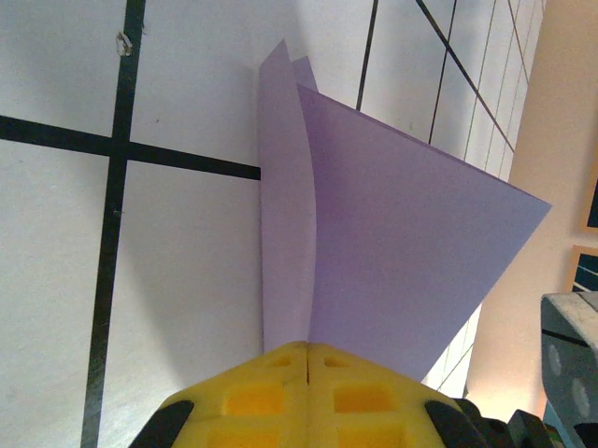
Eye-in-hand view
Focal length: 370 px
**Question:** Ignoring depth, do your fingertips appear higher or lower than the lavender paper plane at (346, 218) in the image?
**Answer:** lower

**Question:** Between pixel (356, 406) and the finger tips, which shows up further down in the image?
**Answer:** pixel (356, 406)

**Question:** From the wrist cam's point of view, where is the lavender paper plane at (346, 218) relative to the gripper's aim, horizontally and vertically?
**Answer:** right by 0.014m; up by 0.021m

